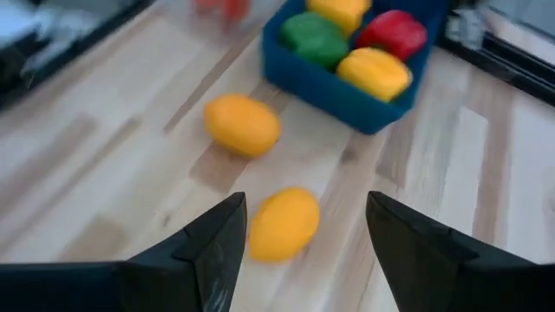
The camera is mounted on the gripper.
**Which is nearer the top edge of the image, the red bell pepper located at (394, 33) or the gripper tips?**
The red bell pepper located at (394, 33) is nearer the top of the image than the gripper tips.

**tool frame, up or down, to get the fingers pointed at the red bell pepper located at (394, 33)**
In the gripper's frame, pointing straight at the red bell pepper located at (394, 33) requires the gripper to move up.

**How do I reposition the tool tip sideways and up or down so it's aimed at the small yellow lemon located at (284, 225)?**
Move 1 cm left and 8 cm down to align with the small yellow lemon located at (284, 225).

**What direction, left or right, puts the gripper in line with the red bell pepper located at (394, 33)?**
The answer is right.

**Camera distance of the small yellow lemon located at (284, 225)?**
Roughly 24 cm.

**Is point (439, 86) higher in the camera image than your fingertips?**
Yes.

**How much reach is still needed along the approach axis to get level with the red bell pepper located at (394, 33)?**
29 cm.

